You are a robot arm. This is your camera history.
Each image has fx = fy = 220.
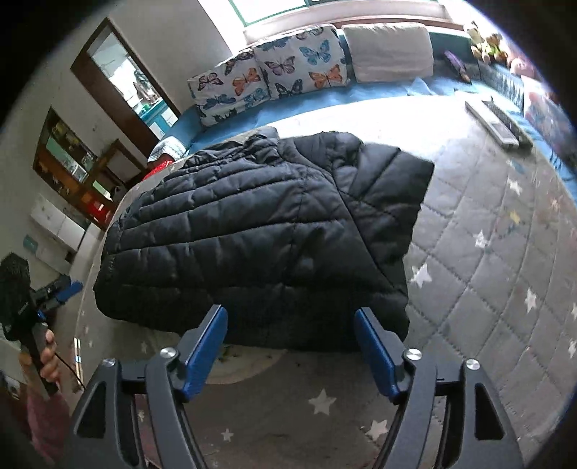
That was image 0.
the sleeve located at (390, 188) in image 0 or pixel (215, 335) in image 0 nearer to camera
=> pixel (215, 335) in image 0
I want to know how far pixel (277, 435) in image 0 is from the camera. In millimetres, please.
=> Roughly 131 mm.
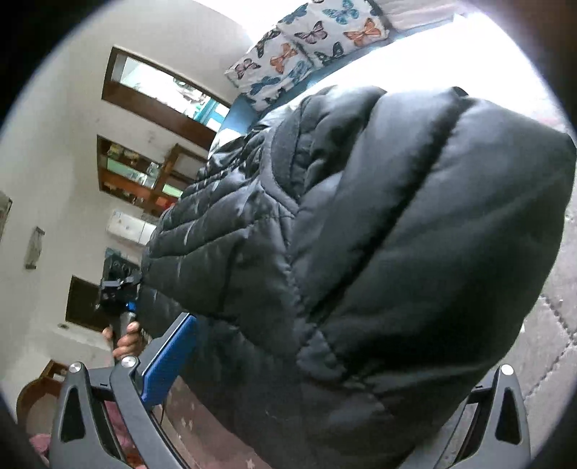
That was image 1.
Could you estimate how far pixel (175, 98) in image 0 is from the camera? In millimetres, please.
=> That's 1286 mm.
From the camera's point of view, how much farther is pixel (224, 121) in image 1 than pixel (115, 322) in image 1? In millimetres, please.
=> It's 937 mm deeper.
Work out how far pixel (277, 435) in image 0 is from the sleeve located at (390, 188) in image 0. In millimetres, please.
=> Roughly 209 mm.
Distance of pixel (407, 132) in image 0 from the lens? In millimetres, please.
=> Close to 253 mm.
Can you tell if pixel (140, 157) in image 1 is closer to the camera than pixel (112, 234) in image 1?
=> Yes
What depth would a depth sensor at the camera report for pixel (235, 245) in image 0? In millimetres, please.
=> It's about 160 mm away.
